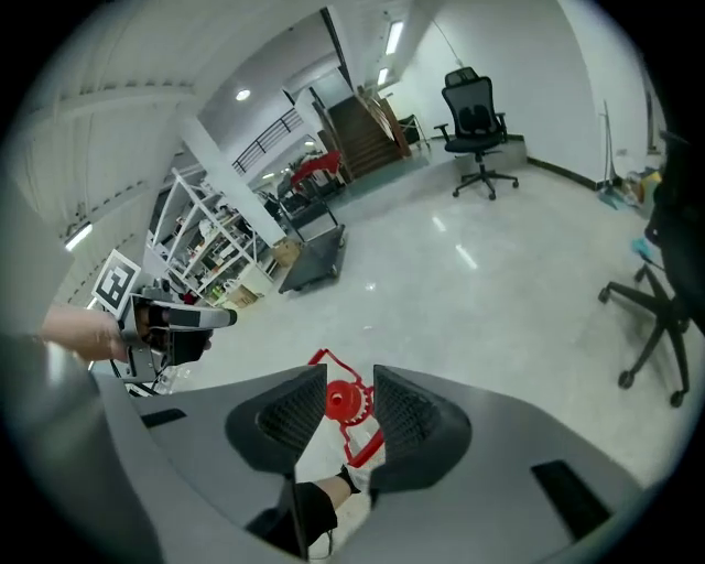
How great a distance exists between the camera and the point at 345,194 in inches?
104.75

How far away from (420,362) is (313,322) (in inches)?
31.68

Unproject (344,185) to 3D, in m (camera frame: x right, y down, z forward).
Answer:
(-0.116, -2.261, 3.402)

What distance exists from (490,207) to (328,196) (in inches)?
117.68

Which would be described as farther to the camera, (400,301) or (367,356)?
(400,301)

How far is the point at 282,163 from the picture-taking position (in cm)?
704.1

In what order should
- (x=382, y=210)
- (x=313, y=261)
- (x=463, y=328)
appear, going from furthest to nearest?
1. (x=382, y=210)
2. (x=313, y=261)
3. (x=463, y=328)

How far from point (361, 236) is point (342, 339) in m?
1.217

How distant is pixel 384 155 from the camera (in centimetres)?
306.8

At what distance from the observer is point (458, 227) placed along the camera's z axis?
1.091 meters

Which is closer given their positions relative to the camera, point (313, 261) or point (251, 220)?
point (313, 261)

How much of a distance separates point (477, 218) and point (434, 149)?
234.5 centimetres

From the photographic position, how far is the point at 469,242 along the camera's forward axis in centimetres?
93.7

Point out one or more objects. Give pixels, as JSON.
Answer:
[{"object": "red cap", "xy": [345, 401]}]

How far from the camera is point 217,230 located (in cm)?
172.4

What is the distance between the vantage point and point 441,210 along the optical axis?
135.8cm

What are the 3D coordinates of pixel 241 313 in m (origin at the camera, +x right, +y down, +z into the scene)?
(-1.553, 0.392, 2.150)

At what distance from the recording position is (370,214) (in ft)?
6.739
